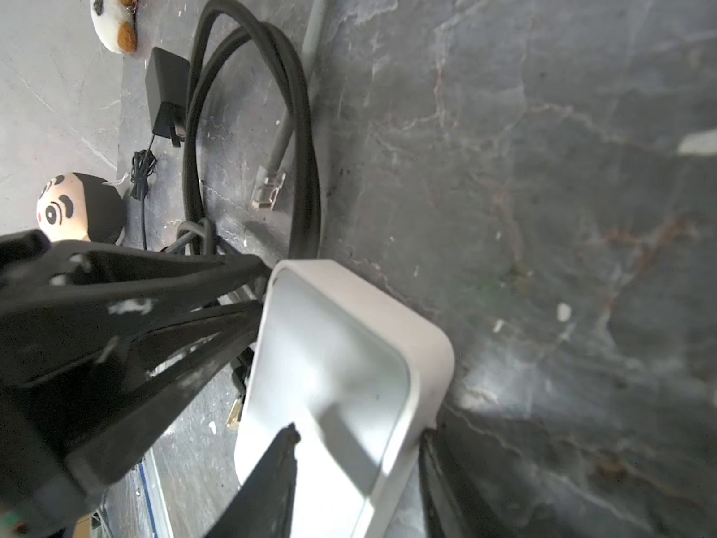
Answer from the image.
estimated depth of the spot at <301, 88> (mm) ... 129
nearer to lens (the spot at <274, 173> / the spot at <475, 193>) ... spot at <475, 193>
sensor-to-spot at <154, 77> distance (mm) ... 223
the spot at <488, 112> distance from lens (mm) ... 83
